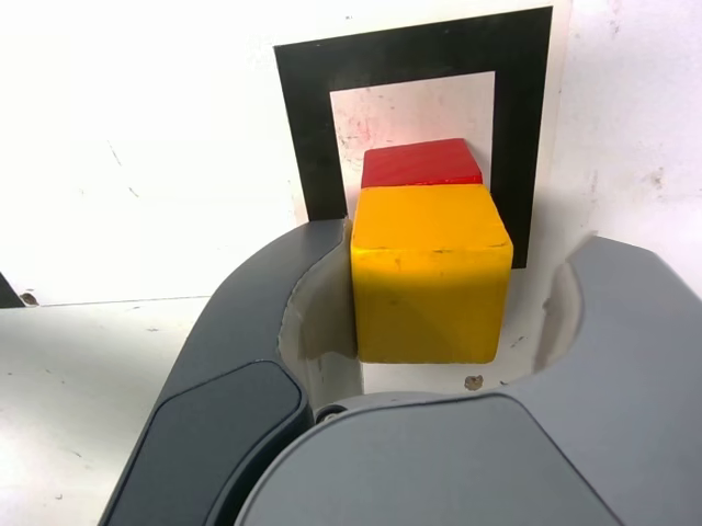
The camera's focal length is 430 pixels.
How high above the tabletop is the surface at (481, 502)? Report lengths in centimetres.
14 cm
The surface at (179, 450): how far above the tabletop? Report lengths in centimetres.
14 cm
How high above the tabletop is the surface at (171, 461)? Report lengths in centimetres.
14 cm
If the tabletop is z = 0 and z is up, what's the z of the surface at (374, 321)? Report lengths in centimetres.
8 cm
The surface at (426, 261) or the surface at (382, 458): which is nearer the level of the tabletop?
the surface at (426, 261)
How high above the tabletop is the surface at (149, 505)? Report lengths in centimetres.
14 cm
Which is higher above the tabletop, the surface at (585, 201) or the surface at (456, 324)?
the surface at (456, 324)
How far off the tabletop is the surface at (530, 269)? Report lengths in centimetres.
0 cm
